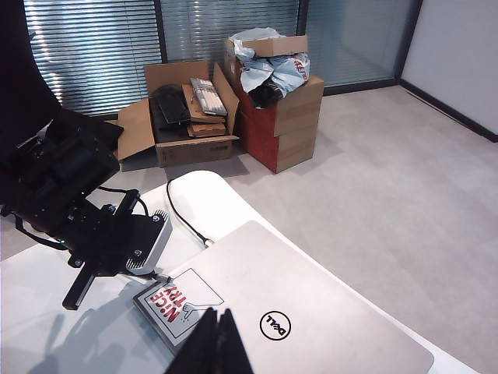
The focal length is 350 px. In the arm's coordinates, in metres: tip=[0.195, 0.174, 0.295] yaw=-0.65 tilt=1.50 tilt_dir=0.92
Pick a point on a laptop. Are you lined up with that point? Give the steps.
Laptop: at (301, 322)
Spot straight below the gripper: below the picture
Offset right in the picture ≈ 0.090 m
Offset up in the picture ≈ 0.214 m
Picture right, in the arm's axes = (cos(yaw), sin(yaw)) = (cos(-0.65), sin(-0.65)) = (0.796, -0.605)
Picture up, in the arm's axes = (-sin(yaw), cos(yaw)) = (0.605, 0.796)
Move = offset right · picture right + offset up · picture up = 0.090 · (0.796, -0.605) + 0.214 · (0.605, 0.796) = (0.201, 0.116) m
Target = tip + move = (0.195, 0.174) + (0.201, 0.116) = (0.396, 0.290) m
Distance to move = √(0.201² + 0.116²) = 0.232 m
Lined up (within 0.02 m)? 0.232 ≥ 0.02, so no
